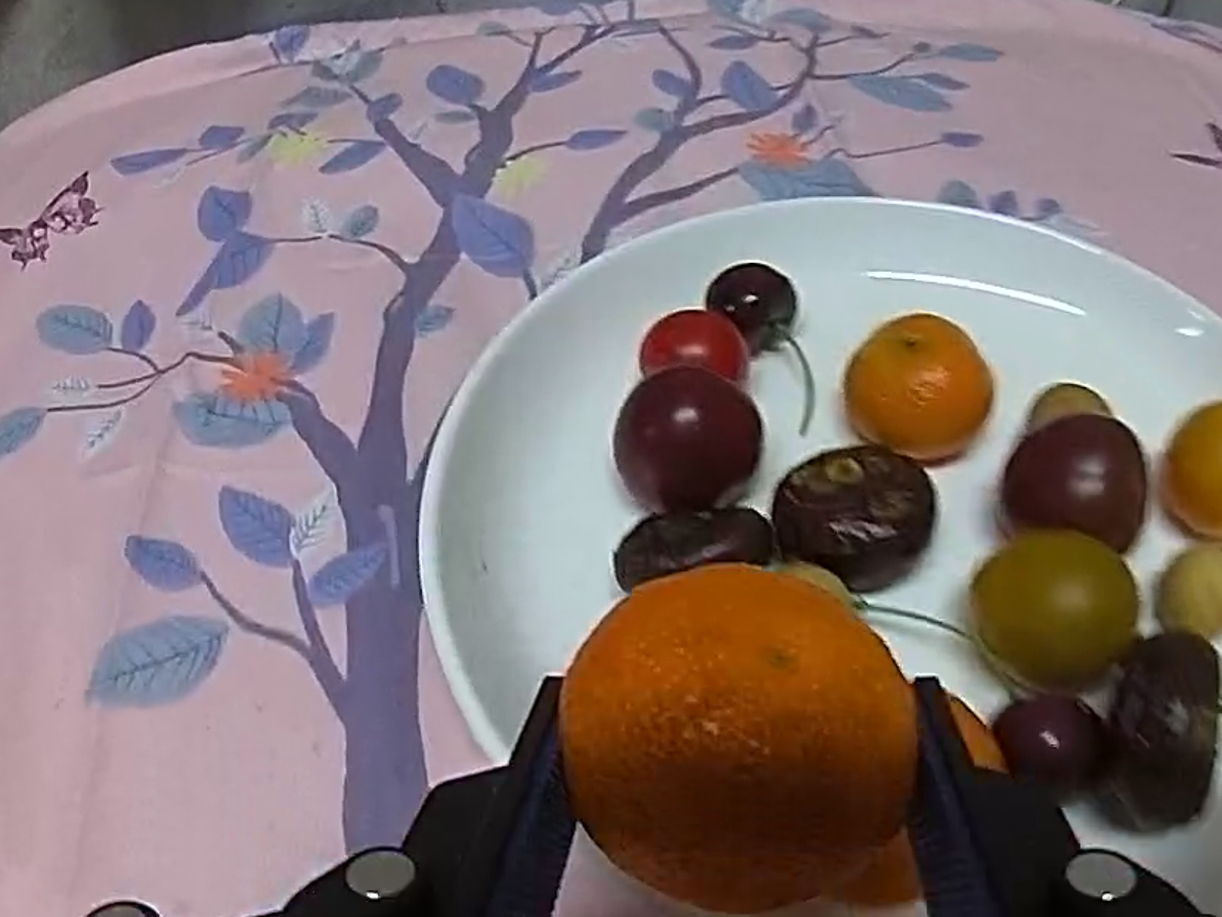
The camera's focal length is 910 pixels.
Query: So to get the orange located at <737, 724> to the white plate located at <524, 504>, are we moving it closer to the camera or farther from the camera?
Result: farther
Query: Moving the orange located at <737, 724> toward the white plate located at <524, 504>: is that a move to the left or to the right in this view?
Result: left
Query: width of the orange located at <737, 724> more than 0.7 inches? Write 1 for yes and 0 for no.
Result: 1
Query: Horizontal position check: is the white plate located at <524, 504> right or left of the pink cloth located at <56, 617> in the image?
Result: right
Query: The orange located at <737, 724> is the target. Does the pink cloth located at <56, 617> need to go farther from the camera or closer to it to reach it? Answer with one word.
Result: closer
